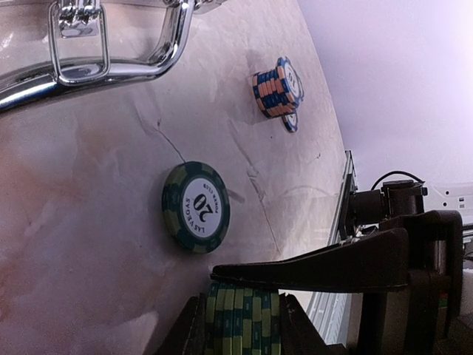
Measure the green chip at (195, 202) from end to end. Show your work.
True span: about 3.8 cm
Opposite edges: (195, 162), (195, 251)
Span in pixels = 251 - 162 = 89 px
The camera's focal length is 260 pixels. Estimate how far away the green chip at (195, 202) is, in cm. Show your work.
Depth = focal length * true span / span in pixels = 260 * 3.8 / 89 = 11.1 cm
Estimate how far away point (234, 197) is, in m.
0.15
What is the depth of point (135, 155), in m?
0.09
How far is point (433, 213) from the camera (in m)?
0.08
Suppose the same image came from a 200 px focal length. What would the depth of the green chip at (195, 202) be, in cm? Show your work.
Depth = focal length * true span / span in pixels = 200 * 3.8 / 89 = 8.5 cm
